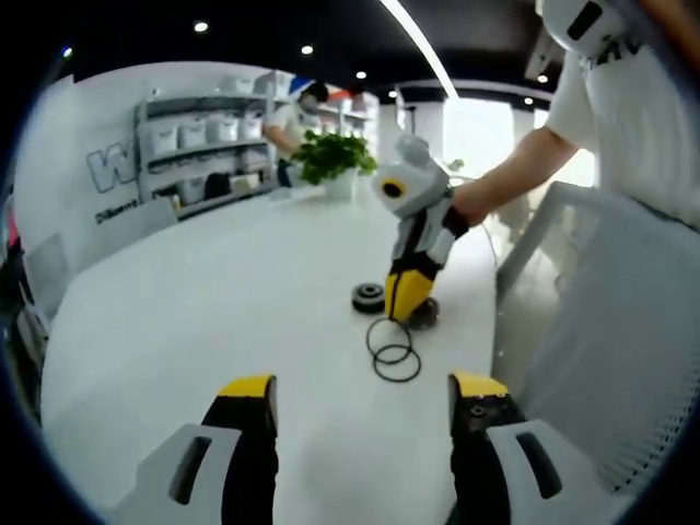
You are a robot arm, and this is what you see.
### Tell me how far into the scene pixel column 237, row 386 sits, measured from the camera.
8.8 cm.

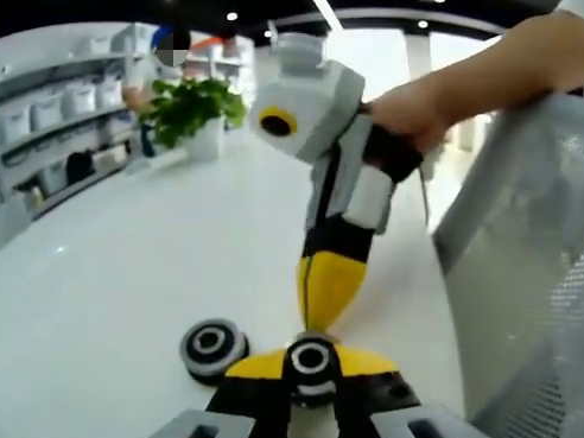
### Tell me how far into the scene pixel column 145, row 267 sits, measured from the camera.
24.6 cm.

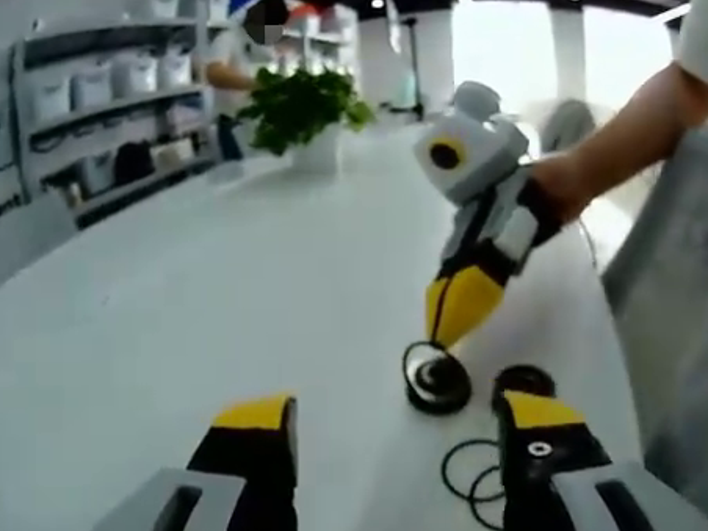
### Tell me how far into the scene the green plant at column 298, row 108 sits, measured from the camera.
74.5 cm.

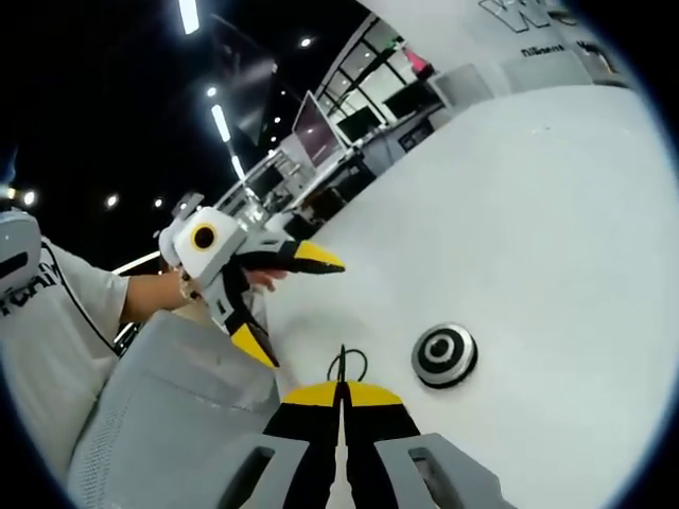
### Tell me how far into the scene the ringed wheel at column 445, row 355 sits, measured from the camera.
11.7 cm.

